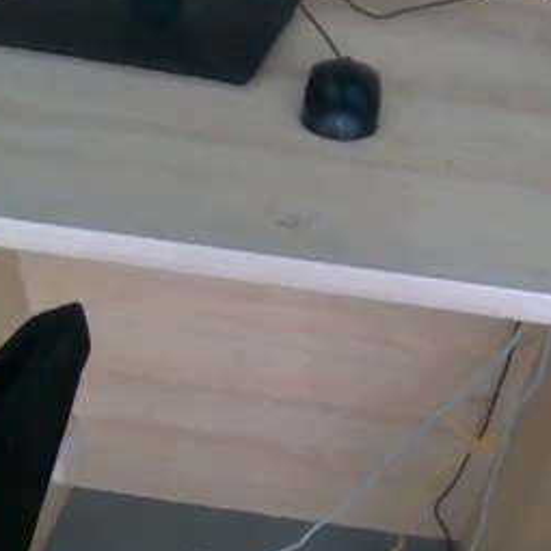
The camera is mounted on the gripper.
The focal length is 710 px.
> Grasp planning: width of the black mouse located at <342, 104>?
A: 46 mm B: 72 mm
A
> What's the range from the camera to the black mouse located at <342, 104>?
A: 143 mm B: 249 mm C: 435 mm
C
